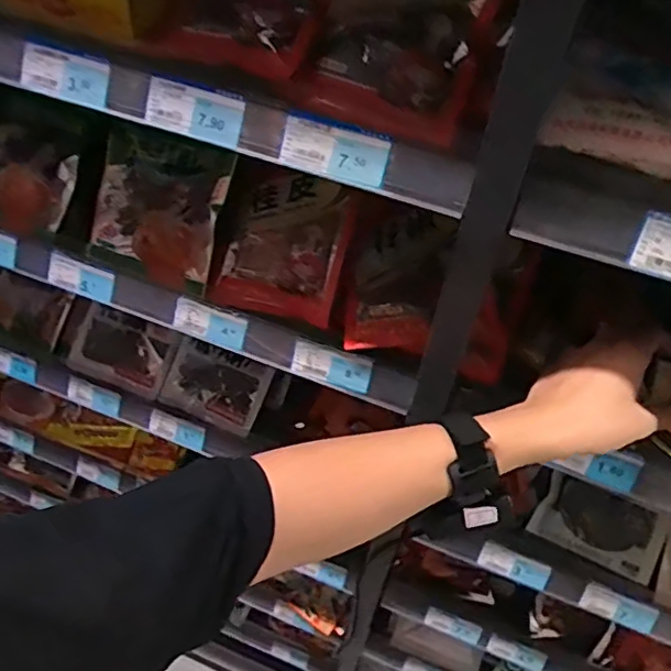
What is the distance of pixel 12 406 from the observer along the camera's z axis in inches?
38.36

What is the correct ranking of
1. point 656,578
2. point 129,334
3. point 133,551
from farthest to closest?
1. point 129,334
2. point 656,578
3. point 133,551

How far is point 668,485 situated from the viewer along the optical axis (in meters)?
0.524

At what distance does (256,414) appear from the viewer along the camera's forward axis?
79.3 cm

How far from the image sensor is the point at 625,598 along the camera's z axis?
68.4 cm

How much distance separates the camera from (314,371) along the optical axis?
23.79 inches

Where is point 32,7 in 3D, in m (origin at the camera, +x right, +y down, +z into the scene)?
(-0.215, -0.233, 0.448)

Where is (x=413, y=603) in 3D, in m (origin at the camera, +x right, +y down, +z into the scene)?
(0.111, 0.383, 0.903)

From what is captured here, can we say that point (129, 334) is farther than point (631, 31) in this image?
Yes

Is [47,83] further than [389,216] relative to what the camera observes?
No

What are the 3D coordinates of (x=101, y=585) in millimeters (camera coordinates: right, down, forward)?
(-113, 121, 306)

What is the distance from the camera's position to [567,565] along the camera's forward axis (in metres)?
0.693

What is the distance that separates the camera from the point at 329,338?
0.592 metres

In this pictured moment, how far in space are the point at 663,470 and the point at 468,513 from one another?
181 millimetres

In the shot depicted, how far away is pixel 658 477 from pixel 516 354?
16.9 centimetres

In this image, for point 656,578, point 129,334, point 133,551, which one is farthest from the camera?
point 129,334

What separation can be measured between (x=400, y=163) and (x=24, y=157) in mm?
398

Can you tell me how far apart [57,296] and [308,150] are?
457 mm

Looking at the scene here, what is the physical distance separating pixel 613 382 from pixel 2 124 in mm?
609

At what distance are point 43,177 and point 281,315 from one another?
28.2 cm

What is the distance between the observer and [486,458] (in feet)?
1.466

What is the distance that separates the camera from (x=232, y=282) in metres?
0.619

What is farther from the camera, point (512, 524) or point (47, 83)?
point (512, 524)
